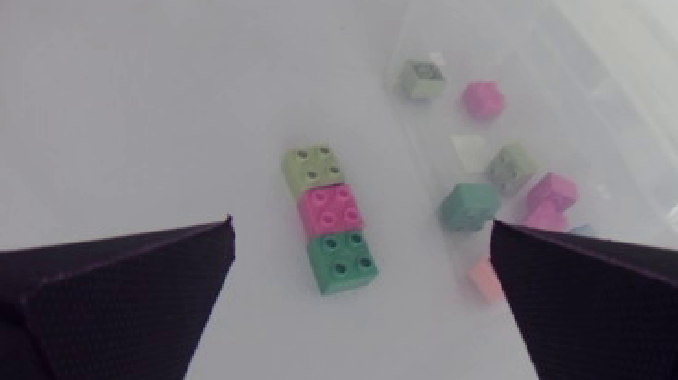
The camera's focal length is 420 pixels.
If I drew a straight line from the spot at pixel (96, 48) to the spot at pixel (496, 37), how long would it be, in cm?

30 cm.

i need the depth for the spot at pixel (96, 48)
In cm, please.

29 cm.

Estimate the true distance between the spot at pixel (119, 209) and the spot at pixel (137, 351). In cm, please.

20 cm.

